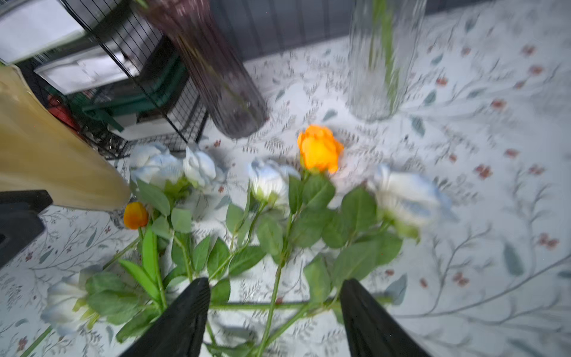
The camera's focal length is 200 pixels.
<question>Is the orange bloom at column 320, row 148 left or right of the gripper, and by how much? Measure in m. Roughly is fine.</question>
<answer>Right by 0.05 m</answer>
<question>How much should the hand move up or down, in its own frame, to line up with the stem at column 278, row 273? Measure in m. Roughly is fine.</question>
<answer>Down by 0.11 m</answer>
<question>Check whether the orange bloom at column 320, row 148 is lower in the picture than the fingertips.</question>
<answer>No</answer>
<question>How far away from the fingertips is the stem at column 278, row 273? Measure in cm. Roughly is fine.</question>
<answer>Roughly 14 cm</answer>
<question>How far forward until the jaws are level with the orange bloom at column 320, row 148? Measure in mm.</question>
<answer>Roughly 179 mm</answer>
